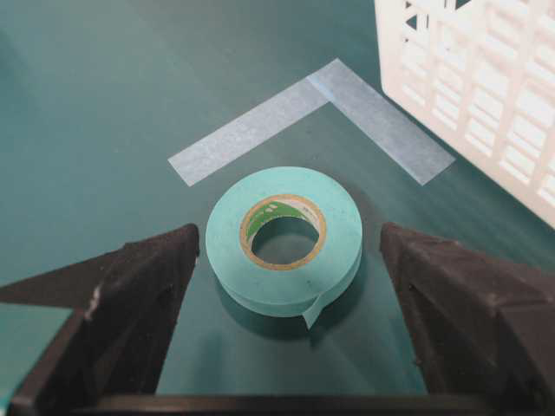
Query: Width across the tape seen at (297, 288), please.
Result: Approximately 54 mm.
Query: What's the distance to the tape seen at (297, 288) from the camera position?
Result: Approximately 180 mm.
